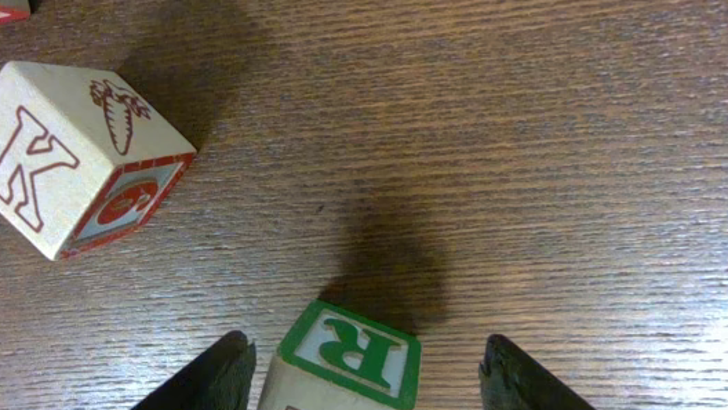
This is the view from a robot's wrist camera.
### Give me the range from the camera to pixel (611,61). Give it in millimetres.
96 millimetres.

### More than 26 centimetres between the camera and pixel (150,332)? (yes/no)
No.

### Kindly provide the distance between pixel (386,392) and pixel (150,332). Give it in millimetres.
78 millimetres.

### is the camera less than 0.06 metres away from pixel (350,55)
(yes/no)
No.

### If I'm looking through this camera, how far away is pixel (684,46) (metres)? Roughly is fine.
0.09 metres.

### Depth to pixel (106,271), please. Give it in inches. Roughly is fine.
5 inches.

